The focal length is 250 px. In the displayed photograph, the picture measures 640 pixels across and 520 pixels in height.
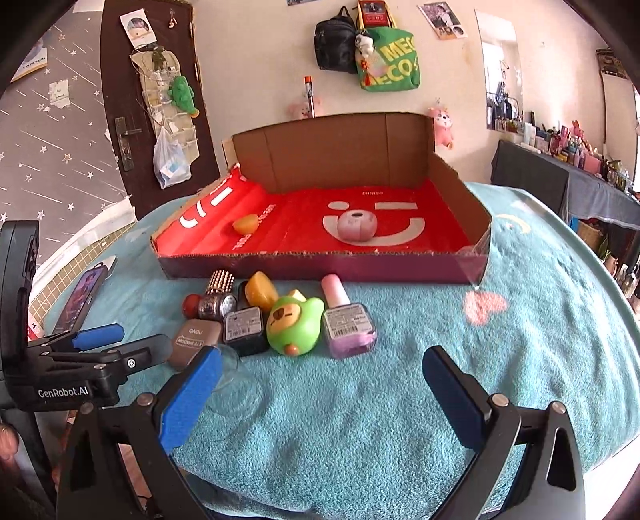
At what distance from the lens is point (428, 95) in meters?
0.99

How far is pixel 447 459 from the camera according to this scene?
9.7 centimetres

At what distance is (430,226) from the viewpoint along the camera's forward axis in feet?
0.94

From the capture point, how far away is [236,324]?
18.0 centimetres

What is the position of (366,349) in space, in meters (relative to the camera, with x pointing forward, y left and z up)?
(0.167, -0.032, -0.050)

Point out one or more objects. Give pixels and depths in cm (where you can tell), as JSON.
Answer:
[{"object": "pink round case", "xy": [356, 225], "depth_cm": 26.5}, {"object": "orange half-ball", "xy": [246, 223], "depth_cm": 32.4}, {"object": "grey eye-shadow case", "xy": [196, 339], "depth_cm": 17.2}, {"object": "green toy", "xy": [295, 320], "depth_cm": 16.0}, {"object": "door", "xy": [132, 100]}, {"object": "cardboard box", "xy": [312, 266], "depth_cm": 21.6}]

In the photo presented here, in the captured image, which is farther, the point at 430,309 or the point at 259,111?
the point at 259,111

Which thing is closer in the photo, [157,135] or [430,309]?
[430,309]

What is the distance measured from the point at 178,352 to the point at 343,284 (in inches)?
6.14

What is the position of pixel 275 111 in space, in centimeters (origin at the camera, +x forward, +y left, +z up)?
(118.3, 26.8, 98.4)

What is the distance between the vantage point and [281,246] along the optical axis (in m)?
0.29

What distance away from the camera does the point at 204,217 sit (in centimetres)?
33.9

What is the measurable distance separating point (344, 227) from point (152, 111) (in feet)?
3.95

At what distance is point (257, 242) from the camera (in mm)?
306

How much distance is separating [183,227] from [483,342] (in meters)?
0.37

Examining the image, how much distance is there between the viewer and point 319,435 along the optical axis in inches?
4.89

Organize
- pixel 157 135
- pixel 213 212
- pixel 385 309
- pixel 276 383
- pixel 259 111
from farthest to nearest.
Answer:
pixel 259 111, pixel 157 135, pixel 213 212, pixel 385 309, pixel 276 383

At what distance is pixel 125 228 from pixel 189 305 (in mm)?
853
